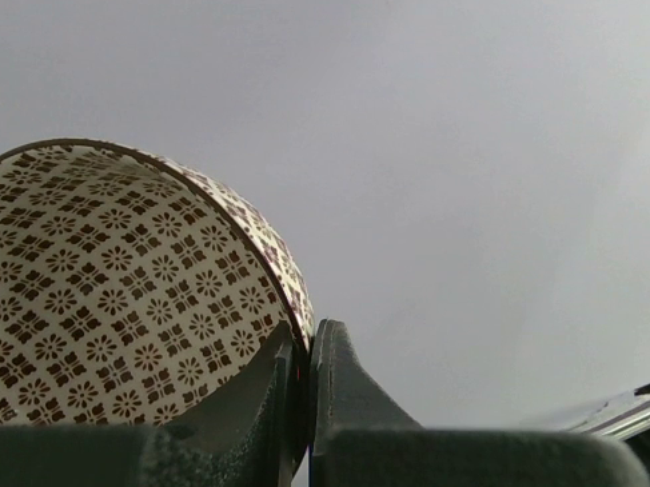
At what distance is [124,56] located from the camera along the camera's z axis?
43.0 centimetres

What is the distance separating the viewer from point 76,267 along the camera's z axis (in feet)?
0.589

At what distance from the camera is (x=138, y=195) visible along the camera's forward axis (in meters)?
0.171

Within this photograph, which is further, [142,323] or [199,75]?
[199,75]

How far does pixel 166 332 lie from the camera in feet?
0.619

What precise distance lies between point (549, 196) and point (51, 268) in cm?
52.7

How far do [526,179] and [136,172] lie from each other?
19.06 inches

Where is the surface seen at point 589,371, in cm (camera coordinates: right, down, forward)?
(36.1, 17.5, 69.6)

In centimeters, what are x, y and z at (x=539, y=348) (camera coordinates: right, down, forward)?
(27.4, 13.5, 65.5)

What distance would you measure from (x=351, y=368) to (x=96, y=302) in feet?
0.389

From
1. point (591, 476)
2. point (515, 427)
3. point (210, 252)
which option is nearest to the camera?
point (591, 476)

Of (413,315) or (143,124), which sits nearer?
(143,124)

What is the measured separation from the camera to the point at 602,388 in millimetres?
717

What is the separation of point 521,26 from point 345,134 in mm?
198

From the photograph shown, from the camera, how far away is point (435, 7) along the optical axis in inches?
18.72

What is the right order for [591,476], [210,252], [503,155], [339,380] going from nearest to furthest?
[591,476], [339,380], [210,252], [503,155]

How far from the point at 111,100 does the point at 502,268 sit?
435 millimetres

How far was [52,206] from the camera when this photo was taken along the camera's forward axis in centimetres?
16.5

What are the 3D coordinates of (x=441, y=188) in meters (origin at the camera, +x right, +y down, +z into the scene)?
(0.120, -0.056, 0.539)

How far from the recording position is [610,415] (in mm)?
734

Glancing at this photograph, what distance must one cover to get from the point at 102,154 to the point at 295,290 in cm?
6.5

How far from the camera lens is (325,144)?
19.45 inches
